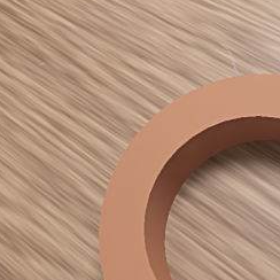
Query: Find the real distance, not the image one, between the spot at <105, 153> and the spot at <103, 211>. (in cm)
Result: about 4 cm
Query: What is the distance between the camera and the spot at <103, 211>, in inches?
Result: about 9 in
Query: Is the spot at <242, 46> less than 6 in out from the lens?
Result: no
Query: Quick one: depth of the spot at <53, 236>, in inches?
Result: about 10 in
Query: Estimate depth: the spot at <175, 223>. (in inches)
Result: about 9 in
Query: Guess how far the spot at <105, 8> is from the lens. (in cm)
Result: about 29 cm
